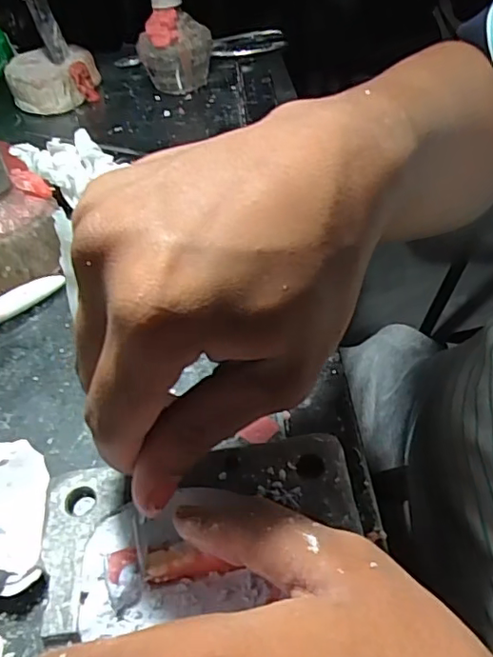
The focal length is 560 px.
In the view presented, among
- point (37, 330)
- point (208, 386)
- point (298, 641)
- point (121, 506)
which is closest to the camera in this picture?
point (298, 641)

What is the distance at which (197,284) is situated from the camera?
0.146m

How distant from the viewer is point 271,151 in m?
0.175

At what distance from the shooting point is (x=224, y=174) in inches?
6.53

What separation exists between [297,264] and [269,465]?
9.2cm

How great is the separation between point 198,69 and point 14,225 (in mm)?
312

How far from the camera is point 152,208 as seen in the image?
0.515 feet

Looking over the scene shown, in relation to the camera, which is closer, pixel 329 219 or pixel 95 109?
pixel 329 219

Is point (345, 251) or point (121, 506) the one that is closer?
point (345, 251)

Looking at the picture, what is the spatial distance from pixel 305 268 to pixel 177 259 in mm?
37

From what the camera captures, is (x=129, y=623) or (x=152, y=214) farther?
(x=129, y=623)

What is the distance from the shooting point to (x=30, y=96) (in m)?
0.543

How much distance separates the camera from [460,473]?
0.990ft

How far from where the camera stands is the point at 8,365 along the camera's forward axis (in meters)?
0.322

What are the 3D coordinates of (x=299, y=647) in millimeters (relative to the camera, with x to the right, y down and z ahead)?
(12, 74, 131)

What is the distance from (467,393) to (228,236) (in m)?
0.232

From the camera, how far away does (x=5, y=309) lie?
34.2 cm

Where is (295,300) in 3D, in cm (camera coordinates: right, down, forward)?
(1.4, -0.8, 15.8)

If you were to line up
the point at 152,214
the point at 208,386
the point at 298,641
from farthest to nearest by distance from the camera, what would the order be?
the point at 208,386 → the point at 152,214 → the point at 298,641

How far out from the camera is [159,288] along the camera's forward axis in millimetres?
142

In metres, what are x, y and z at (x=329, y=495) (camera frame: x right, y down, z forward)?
(0.030, 0.061, 0.207)

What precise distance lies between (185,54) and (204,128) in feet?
0.285
